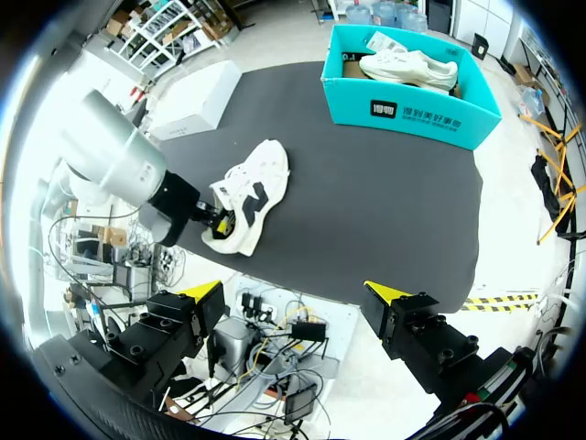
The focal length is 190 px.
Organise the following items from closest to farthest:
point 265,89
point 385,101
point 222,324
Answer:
point 385,101
point 265,89
point 222,324

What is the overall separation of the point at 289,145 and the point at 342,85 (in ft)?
0.707

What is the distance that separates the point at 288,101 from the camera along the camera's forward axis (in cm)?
51.1

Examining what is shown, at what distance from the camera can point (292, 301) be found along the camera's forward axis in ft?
3.459

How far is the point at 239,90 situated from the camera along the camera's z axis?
23.46 inches

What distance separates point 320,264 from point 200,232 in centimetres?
36.0

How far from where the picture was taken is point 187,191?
11.00 inches

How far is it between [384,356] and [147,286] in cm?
216.7

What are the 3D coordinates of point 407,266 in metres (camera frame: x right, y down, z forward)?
(0.238, 0.105, 0.348)

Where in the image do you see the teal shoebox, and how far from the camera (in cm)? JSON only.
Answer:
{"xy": [412, 115], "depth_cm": 31.6}

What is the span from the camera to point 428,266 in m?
0.332

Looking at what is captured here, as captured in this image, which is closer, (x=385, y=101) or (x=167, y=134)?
(x=385, y=101)

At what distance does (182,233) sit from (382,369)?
1387 millimetres

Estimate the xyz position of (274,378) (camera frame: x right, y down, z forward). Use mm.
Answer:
(-108, 856, 759)

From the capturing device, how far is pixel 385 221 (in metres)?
0.379

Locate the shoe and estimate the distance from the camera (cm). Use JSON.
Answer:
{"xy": [252, 187], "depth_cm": 39.3}

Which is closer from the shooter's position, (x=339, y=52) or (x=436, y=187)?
(x=436, y=187)

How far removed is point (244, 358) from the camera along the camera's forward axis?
903 millimetres

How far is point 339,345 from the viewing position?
0.926 metres
